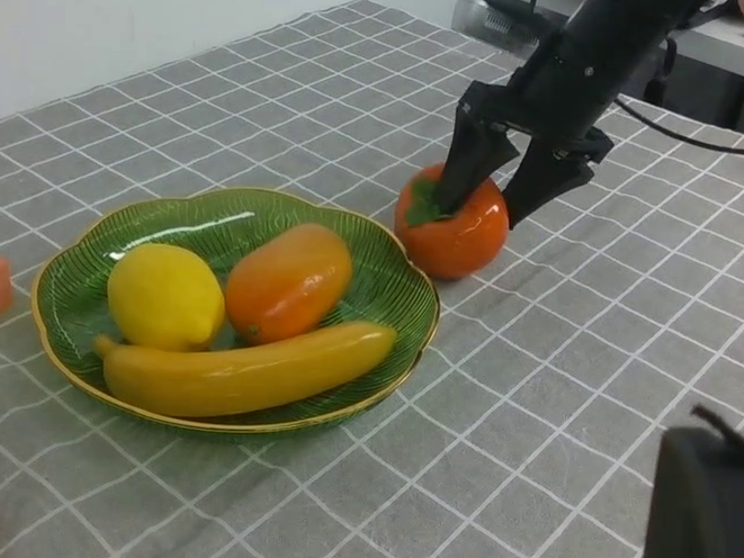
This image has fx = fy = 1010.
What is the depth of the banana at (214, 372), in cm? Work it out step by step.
Real size ≈ 16.3 cm
Edge pixels: (105, 379), (378, 363)
Size in the image = √((378 − 105)² + (379 − 363)²) = 273 px
Depth = focal length × real size ÷ size in the image = 1010 × 16.3 ÷ 273 = 60.3 cm
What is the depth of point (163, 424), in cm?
56.4
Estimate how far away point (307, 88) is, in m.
1.03
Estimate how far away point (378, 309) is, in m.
0.67
